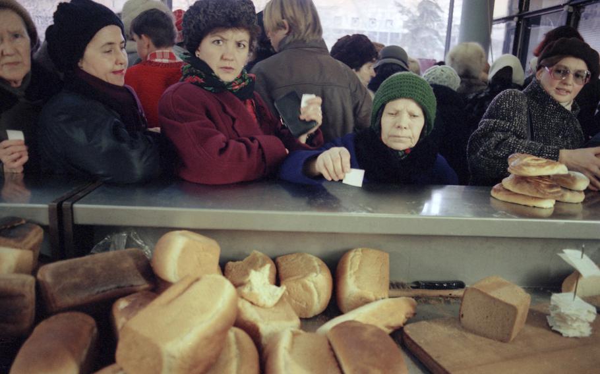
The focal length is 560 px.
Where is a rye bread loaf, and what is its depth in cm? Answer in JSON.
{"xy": [94, 280], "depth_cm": 100.3}
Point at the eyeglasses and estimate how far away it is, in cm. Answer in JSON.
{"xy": [566, 72], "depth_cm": 188.3}
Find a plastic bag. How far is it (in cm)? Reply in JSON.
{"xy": [122, 243], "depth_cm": 116.3}
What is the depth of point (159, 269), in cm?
102.8
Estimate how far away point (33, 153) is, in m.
1.450
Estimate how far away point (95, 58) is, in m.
1.429
